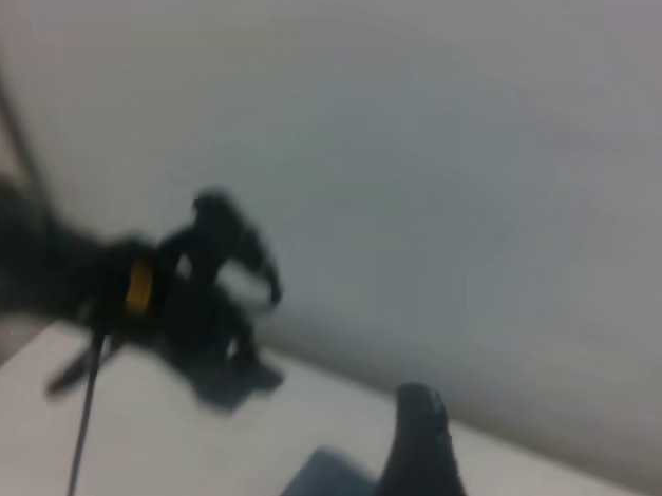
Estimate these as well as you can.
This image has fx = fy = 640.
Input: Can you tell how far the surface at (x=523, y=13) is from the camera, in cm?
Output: 59.2 centimetres
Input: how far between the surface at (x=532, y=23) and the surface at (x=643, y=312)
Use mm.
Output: 353 millimetres
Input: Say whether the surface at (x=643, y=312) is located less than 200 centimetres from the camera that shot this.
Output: Yes
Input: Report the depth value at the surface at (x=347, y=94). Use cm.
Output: 72.5 centimetres
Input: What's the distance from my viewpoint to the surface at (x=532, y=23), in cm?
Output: 59.4 centimetres
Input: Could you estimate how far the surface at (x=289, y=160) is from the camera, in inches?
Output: 32.5 inches
